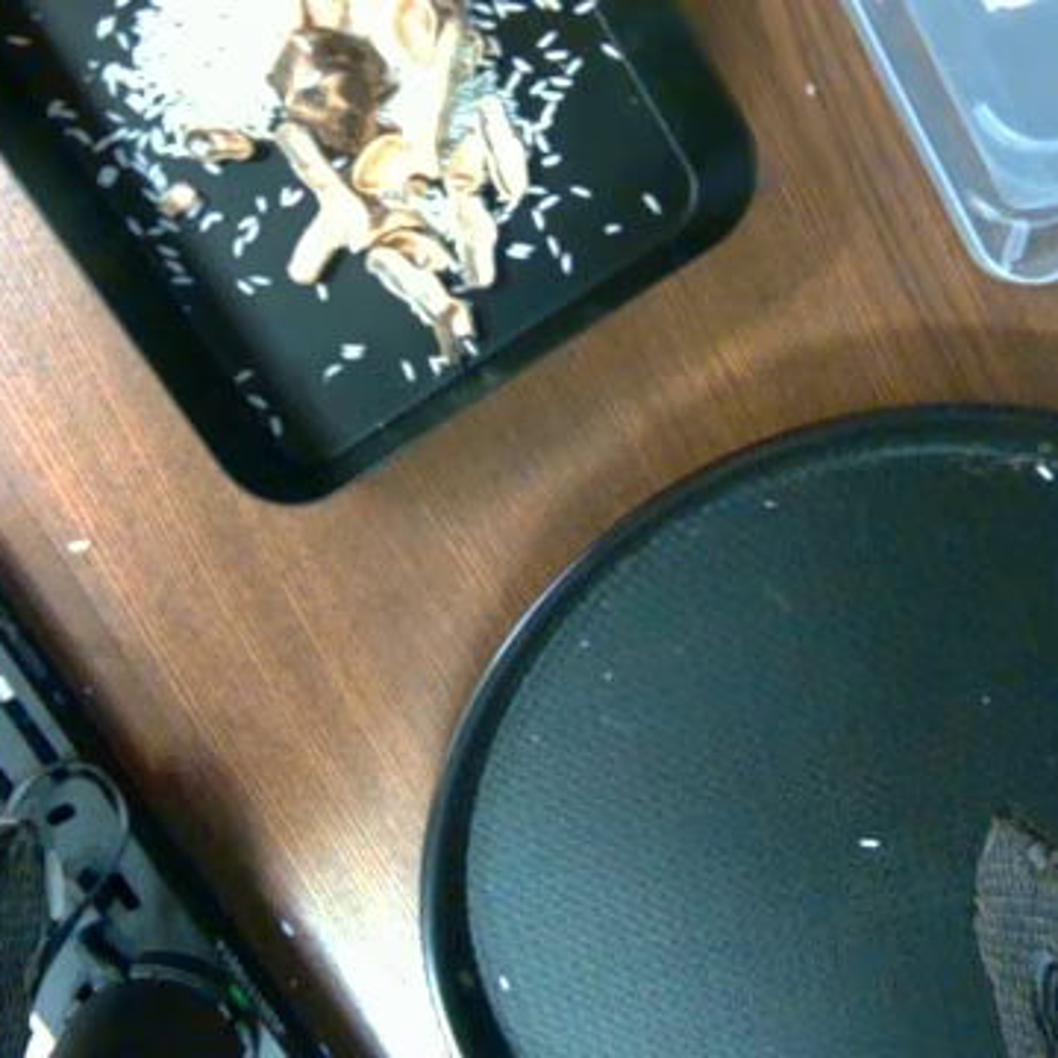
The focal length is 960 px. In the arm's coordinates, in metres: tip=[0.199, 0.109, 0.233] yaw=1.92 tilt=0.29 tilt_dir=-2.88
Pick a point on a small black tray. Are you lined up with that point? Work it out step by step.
Small black tray: pixel (301, 424)
Spot straight below the gripper: (503, 510)
Error right in the picture: about -0.070 m
Error up in the picture: about 0.030 m
Picture right, in the arm's axes = (cos(yaw), sin(yaw)) = (cos(1.92), sin(1.92)) = (-0.342, 0.940)
Picture up, in the arm's axes = (-sin(yaw), cos(yaw)) = (-0.940, -0.342)
Move = error right * picture right + error up * picture up = -0.070 * (-0.342, 0.940) + 0.030 * (-0.940, -0.342) = (-0.004, -0.076) m
Target = tip + move = (0.199, 0.109) + (-0.004, -0.076) = (0.195, 0.033) m
Distance to move = sqrt((-0.004)^2 + (-0.076)^2) = 0.076 m
Lined up (within 0.02 m)? 0.076 >= 0.02, so no
